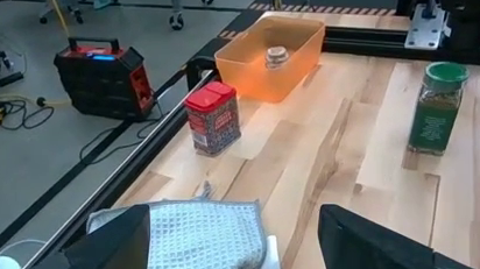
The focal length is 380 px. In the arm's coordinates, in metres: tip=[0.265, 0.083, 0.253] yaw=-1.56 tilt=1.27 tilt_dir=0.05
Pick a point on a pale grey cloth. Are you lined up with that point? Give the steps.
Pale grey cloth: pixel (198, 255)
Going straight down, the gripper lands: below the image
Error right in the image ≈ -0.045 m
Error up in the image ≈ 0.167 m
Image right, in the arm's axes = (cos(yaw), sin(yaw)) = (cos(-1.56), sin(-1.56)) = (0.011, -1.000)
Image up, in the arm's axes = (-sin(yaw), cos(yaw)) = (1.000, 0.011)
Move = error right · image right + error up · image up = -0.045 · (0.011, -1.000) + 0.167 · (1.000, 0.011) = (0.167, 0.047) m
New position = tip + move = (0.265, 0.083) + (0.167, 0.047) = (0.432, 0.130) m
Distance to move = √(0.167² + 0.047²) = 0.173 m
Lined up (within 0.02 m)? 0.173 ≥ 0.02, so no
